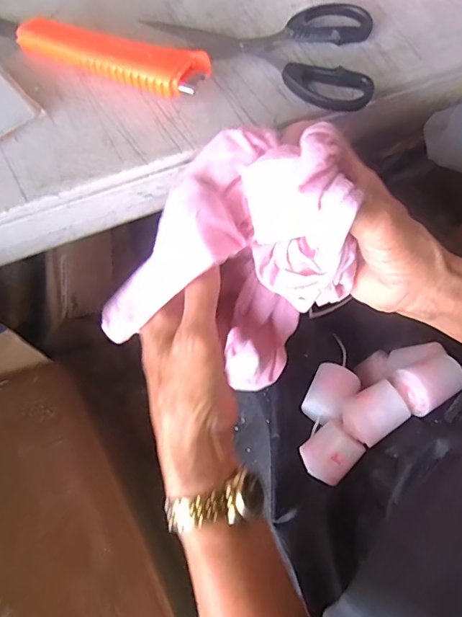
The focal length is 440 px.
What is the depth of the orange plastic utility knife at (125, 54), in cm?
30.1
